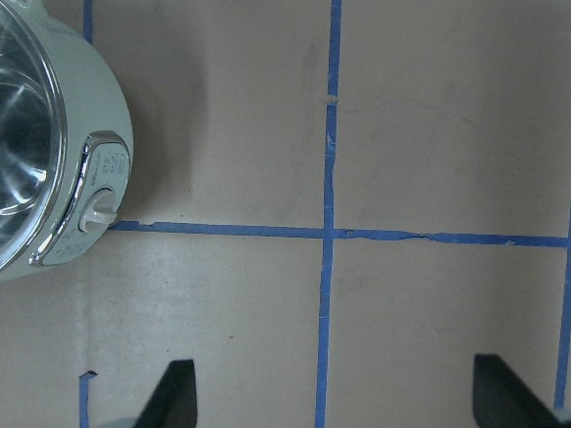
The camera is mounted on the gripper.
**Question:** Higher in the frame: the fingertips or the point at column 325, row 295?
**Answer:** the point at column 325, row 295

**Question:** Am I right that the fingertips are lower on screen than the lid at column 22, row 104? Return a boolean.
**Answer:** true

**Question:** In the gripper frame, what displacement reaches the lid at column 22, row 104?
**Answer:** left 26.1 centimeters, up 12.3 centimeters, forward 26.1 centimeters

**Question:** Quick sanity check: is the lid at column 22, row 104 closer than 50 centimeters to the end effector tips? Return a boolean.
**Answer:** true

